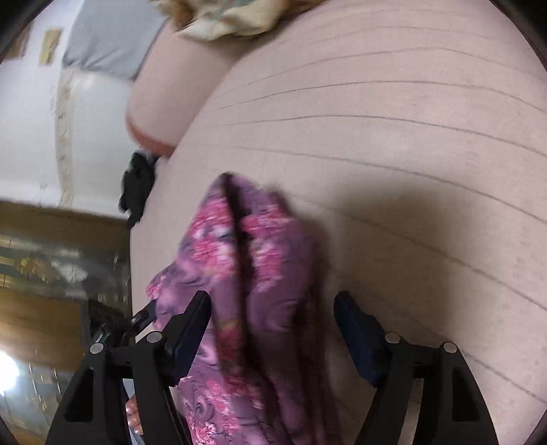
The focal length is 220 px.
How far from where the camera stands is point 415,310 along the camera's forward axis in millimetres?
85

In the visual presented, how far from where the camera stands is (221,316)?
0.11 m

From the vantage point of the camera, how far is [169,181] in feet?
1.58

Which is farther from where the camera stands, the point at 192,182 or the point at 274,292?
the point at 192,182

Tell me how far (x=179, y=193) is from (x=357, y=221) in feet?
1.17

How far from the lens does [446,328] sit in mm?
69

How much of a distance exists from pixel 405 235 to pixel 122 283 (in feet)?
4.67

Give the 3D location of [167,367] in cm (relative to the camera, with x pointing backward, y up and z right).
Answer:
(-5.8, -5.2, -3.9)

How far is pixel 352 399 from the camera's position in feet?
0.30

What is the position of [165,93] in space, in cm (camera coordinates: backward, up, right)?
(-47.4, 37.3, -30.5)

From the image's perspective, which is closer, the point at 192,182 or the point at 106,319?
the point at 106,319

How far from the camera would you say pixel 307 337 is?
12.1 cm

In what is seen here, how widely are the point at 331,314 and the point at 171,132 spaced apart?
0.68 metres

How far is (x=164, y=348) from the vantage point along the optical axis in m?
0.06

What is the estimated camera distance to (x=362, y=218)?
0.12 meters

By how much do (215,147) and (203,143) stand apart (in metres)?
0.07

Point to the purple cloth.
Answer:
[240,275]

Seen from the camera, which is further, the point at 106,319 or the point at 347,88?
the point at 106,319
